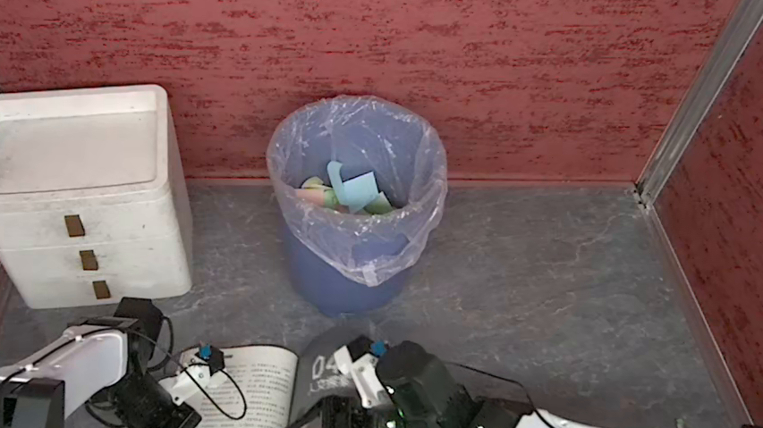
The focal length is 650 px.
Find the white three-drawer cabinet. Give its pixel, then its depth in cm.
(83, 192), 87.6 cm
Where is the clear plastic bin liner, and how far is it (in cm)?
(390, 146), 99.2 cm
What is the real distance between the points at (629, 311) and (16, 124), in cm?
101.2
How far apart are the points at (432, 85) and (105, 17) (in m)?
0.535
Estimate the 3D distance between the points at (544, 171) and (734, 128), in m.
0.320
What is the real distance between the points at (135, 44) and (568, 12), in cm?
67.6
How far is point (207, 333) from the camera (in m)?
1.029
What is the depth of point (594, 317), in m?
1.048
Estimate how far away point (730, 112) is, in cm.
104.7
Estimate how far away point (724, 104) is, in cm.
105.7
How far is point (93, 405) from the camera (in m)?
0.749
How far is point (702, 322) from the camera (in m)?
1.106
